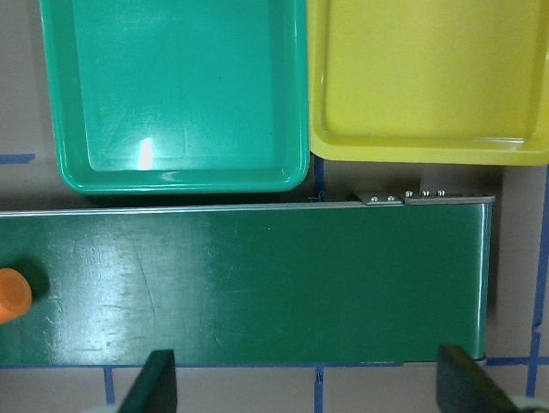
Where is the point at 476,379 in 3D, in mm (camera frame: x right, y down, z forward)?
(57, 48, 121)

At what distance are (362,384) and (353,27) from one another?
1.258ft

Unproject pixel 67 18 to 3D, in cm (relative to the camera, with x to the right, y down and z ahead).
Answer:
(-20.3, -18.4, 41.5)

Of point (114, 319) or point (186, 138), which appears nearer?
point (114, 319)

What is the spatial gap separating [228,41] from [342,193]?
0.191 metres

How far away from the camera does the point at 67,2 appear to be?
1.359 ft

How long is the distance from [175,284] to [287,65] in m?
0.234

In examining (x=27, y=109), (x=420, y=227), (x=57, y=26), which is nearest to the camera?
(x=420, y=227)

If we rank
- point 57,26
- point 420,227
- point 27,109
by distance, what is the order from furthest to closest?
point 27,109
point 57,26
point 420,227

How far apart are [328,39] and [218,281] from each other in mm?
256

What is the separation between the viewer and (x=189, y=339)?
0.411 meters

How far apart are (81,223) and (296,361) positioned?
0.238 m

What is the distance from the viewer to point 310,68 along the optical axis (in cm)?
39.8

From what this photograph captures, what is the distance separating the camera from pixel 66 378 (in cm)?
50.1

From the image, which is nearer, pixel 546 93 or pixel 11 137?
pixel 546 93

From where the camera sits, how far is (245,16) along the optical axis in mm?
414

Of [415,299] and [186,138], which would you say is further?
[186,138]

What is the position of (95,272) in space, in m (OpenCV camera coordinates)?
(-0.168, 0.062, 0.404)

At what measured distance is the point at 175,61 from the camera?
425 millimetres

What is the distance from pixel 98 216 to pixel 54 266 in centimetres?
6.7

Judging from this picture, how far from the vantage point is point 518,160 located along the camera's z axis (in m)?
0.409

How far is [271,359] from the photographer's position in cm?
41.2

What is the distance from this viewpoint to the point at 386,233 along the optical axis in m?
0.386
